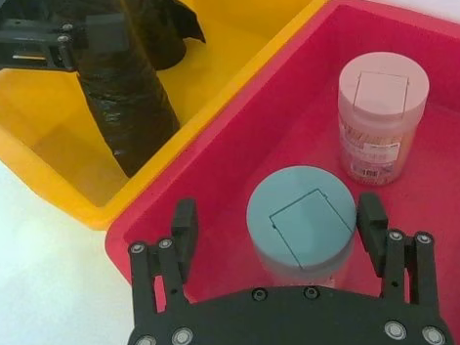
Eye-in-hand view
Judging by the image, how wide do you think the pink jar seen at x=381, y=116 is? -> approximately 5cm
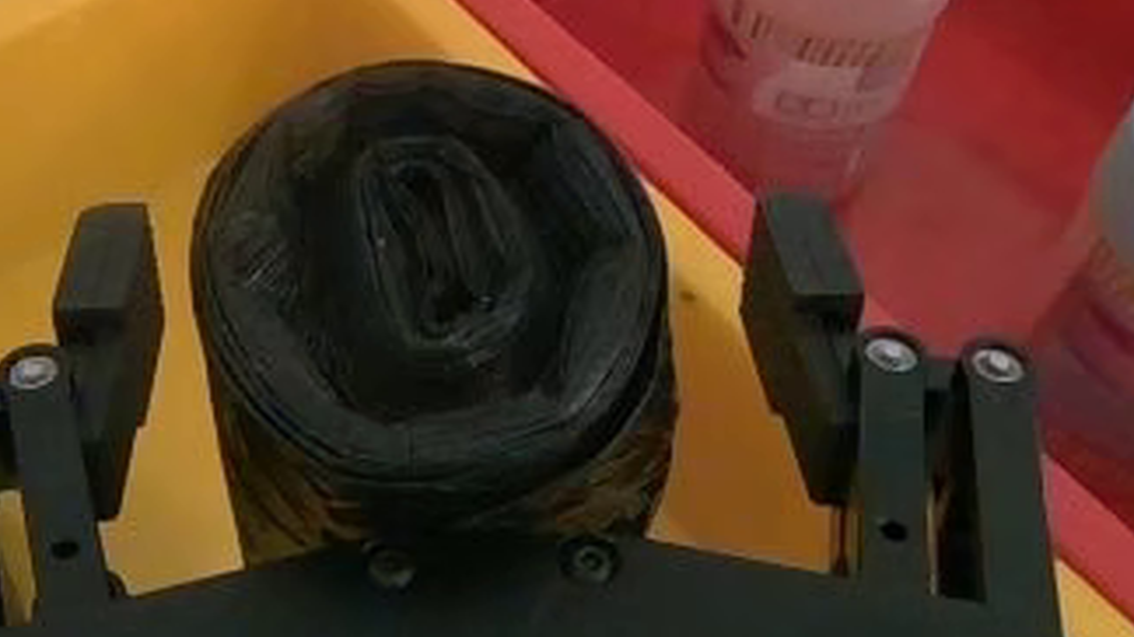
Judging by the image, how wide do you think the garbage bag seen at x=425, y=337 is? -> approximately 5cm
